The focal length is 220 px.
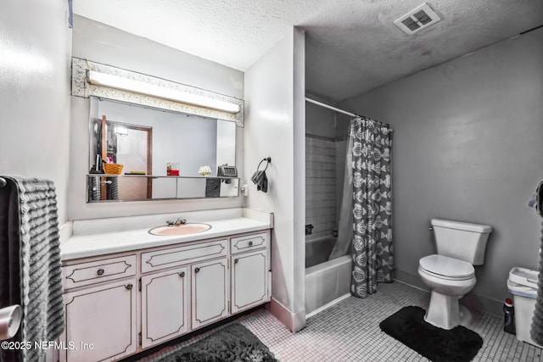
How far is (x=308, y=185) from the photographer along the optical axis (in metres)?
3.04

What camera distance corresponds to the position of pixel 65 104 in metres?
1.53

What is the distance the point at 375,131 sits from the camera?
257cm

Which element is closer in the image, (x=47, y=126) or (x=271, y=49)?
(x=47, y=126)

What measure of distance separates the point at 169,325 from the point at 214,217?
962 millimetres

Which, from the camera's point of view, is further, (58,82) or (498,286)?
(498,286)

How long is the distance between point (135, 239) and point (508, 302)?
9.64 ft

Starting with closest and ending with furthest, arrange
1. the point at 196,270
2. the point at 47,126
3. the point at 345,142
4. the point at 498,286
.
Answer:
the point at 47,126, the point at 196,270, the point at 498,286, the point at 345,142

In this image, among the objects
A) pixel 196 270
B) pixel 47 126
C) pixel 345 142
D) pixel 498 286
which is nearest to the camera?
pixel 47 126

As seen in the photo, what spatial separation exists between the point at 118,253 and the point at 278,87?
5.70 ft

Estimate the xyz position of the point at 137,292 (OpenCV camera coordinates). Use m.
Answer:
(-0.86, 0.72, 1.42)

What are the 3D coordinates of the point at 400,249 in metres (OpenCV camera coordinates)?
(1.56, 0.83, 2.67)

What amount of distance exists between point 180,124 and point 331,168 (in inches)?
84.2

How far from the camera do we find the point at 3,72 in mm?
791

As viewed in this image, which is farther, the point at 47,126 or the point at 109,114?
the point at 109,114

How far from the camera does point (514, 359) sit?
151cm

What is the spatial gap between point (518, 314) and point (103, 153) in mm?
3440

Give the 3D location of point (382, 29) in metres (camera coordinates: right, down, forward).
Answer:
(0.93, -1.28, 1.86)

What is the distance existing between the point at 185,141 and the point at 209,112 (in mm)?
407

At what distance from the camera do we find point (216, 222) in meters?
2.16

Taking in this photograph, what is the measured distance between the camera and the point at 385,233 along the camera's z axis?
2.62 m

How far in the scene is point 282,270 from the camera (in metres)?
1.92

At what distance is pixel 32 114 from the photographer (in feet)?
3.41
